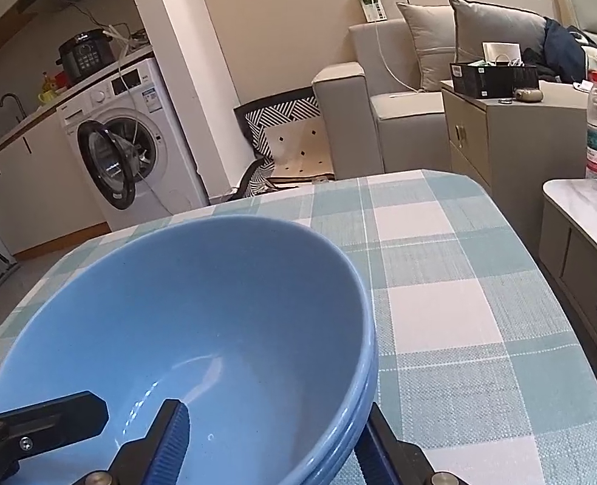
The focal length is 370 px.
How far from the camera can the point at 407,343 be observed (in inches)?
9.27

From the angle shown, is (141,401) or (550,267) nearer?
(141,401)

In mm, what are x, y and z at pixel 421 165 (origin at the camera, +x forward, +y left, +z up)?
(1299, -449, 295)

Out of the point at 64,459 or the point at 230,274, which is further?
the point at 230,274

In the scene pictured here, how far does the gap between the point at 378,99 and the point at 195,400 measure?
1581 mm

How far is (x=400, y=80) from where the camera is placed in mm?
1688

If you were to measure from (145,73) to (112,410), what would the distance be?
1635mm

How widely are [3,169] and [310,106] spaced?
1.957 m

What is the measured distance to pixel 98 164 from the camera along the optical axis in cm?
163.0

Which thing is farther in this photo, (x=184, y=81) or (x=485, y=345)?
(x=184, y=81)

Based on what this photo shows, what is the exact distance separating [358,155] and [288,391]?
126.3cm

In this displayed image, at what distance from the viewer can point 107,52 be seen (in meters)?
1.564

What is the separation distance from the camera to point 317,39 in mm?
1777

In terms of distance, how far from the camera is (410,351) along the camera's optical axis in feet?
0.749

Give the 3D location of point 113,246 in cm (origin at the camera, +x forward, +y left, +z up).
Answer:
(54.2, 29.2, 0.4)

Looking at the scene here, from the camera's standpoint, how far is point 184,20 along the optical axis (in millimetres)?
1474

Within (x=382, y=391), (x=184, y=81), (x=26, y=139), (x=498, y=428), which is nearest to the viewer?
(x=498, y=428)

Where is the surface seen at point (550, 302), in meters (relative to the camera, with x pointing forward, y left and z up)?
(0.231, -0.191, -0.034)

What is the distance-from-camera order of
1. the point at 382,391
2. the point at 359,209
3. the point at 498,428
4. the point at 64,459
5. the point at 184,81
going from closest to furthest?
the point at 64,459 < the point at 498,428 < the point at 382,391 < the point at 359,209 < the point at 184,81

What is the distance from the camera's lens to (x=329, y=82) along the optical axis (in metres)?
1.193

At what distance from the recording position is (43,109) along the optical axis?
5.267ft

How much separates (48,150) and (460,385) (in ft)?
7.429

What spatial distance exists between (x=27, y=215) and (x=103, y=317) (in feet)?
8.195
